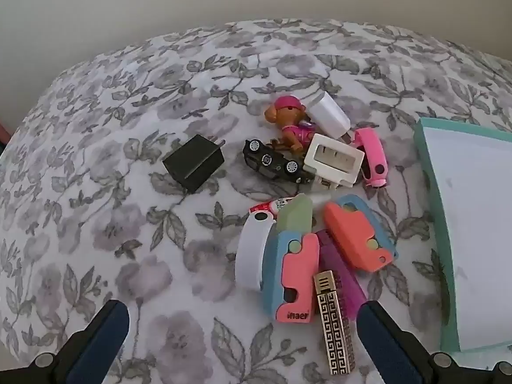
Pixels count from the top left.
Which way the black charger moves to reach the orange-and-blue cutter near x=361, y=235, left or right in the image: right.
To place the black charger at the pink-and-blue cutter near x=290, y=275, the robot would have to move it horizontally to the right in the image.
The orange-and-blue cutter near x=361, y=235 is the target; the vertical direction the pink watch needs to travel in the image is down.
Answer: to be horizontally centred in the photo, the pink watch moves left.
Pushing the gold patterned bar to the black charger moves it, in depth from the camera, farther
